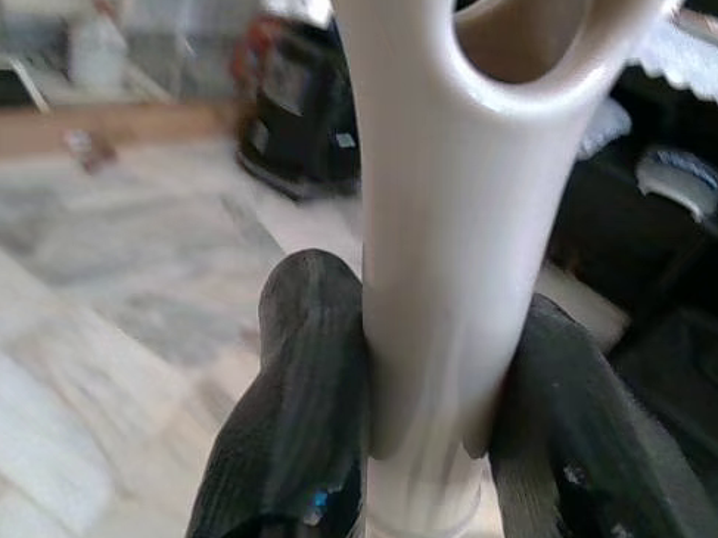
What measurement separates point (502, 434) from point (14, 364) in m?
1.068

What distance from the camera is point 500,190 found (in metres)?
0.060

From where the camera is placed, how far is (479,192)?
60mm

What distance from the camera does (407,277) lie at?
0.068 metres

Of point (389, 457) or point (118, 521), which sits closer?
point (389, 457)

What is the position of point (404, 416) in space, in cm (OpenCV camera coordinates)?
(0.6, 2.0, 8.1)

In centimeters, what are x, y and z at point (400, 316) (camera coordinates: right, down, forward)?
(0.5, 0.6, 7.1)

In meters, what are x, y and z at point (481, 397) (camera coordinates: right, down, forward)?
(0.016, 0.017, 0.079)

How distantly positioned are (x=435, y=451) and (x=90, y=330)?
1111 mm

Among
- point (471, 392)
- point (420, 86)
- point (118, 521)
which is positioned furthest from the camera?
point (118, 521)

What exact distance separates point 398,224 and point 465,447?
0.128 ft

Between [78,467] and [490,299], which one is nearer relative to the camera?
[490,299]

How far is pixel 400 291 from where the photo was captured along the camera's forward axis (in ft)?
0.228

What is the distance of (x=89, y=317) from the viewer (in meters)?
1.101

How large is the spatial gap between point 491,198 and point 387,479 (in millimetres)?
52

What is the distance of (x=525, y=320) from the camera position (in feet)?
0.272

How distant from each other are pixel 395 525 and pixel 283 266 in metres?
0.049

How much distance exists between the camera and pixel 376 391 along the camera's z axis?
0.082m

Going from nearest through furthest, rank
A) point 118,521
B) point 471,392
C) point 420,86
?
1. point 420,86
2. point 471,392
3. point 118,521

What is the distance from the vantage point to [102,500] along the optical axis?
857 mm

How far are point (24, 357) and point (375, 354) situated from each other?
1.075 meters

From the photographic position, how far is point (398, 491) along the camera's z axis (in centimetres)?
9.4

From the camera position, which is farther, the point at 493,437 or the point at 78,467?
the point at 78,467
